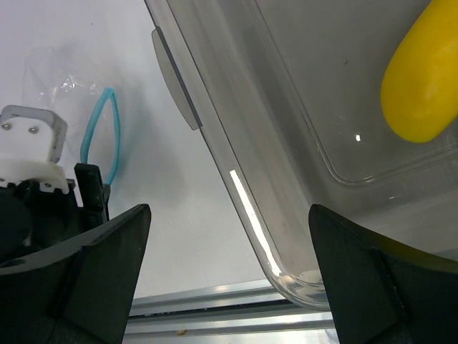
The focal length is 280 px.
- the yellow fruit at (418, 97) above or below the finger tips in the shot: above
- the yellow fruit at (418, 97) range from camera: 19.1 cm
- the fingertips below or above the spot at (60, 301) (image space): above
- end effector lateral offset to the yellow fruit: 13.1 cm right
